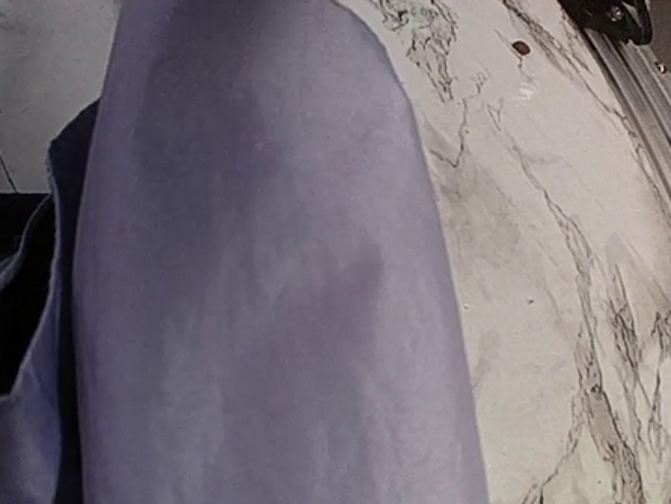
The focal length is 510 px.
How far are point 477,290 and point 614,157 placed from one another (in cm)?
12.0

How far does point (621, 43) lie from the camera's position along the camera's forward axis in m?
0.28

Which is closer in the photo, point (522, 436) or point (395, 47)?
point (522, 436)

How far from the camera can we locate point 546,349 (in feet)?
0.50

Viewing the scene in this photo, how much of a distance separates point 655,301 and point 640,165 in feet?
0.25

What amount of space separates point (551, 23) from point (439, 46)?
0.329ft

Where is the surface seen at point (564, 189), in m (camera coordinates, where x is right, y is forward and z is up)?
(0.091, 0.189, 0.026)

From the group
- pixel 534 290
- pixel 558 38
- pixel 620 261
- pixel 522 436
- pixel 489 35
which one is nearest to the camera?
pixel 522 436

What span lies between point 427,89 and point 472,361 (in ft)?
0.35

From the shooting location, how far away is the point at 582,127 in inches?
8.46

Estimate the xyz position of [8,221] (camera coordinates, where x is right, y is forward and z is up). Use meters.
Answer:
(-0.083, 0.111, 0.010)

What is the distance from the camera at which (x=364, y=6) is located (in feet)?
0.67

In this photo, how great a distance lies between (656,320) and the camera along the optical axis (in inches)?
6.95

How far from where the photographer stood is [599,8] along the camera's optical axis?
11.06 inches

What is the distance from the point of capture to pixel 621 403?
0.15 metres

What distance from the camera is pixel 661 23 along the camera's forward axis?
0.34 meters

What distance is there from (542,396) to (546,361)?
1.2 centimetres

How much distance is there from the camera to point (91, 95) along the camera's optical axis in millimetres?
146

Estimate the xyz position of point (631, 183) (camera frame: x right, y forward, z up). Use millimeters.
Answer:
(137, 209, 34)

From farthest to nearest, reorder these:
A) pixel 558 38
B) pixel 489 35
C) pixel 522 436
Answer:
pixel 558 38 > pixel 489 35 > pixel 522 436

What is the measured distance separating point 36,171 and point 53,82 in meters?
0.04
